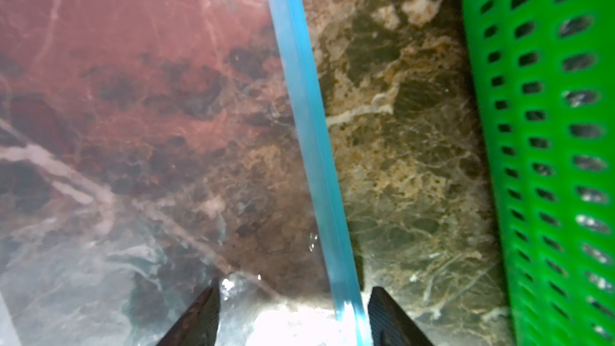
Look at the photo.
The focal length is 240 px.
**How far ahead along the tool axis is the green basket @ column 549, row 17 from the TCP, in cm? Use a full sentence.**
The forward offset of the green basket @ column 549, row 17 from the gripper's fingertips along the gripper's pointing direction is 0.7 cm.

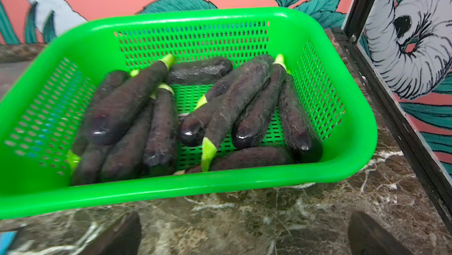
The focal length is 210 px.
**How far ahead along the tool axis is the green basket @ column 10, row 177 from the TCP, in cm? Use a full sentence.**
The forward offset of the green basket @ column 10, row 177 from the gripper's fingertips along the gripper's pointing direction is 8.3 cm.

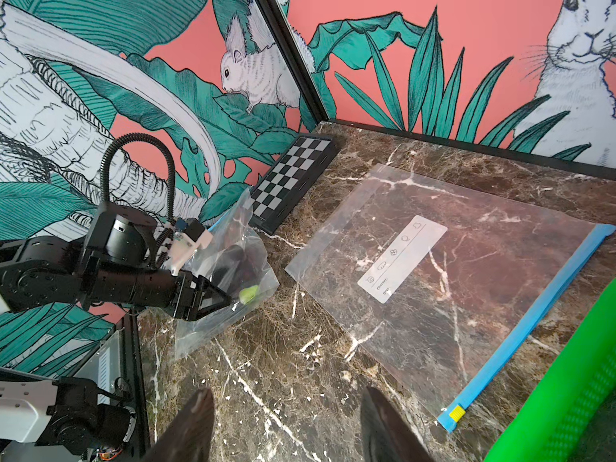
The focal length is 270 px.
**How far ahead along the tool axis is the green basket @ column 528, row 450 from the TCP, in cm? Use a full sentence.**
The forward offset of the green basket @ column 528, row 450 from the gripper's fingertips along the gripper's pointing direction is 4.1 cm.

